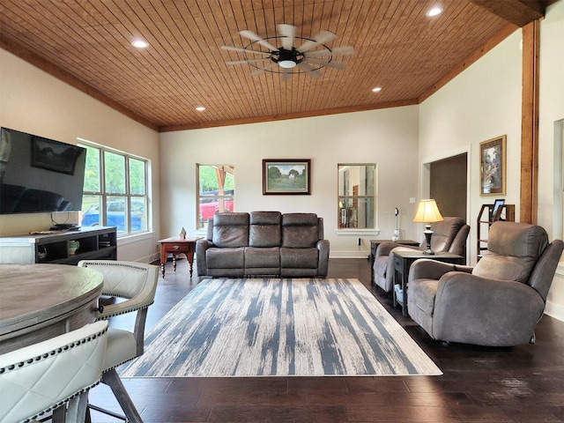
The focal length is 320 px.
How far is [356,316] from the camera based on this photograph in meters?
3.30

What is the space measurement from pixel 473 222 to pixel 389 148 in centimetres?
260

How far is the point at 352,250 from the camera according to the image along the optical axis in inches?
273

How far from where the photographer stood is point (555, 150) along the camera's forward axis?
10.7ft

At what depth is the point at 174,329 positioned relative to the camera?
2.99m

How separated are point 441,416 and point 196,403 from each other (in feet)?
4.57

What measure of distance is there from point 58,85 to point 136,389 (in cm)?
375

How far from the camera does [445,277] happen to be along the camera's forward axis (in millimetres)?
2607

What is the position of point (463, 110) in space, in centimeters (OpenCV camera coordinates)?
(283, -157, 499)

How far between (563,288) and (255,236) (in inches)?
153

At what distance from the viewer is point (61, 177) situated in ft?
12.5

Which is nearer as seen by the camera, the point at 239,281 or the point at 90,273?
the point at 90,273

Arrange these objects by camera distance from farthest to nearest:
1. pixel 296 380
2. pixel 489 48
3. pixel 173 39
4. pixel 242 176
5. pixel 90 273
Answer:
1. pixel 242 176
2. pixel 489 48
3. pixel 173 39
4. pixel 296 380
5. pixel 90 273

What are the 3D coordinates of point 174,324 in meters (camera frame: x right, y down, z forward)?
(-1.03, 1.09, 3.10)

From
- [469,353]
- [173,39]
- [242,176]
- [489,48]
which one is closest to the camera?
[469,353]

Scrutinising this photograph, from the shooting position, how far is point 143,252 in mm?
6238

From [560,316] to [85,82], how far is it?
629cm

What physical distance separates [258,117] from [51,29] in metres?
4.22

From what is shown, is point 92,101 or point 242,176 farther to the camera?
point 242,176

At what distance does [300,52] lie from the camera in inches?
139

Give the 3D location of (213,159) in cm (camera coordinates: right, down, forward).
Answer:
(-150, -113, 704)

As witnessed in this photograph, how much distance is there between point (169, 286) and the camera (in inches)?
178

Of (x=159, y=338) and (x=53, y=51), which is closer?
(x=159, y=338)
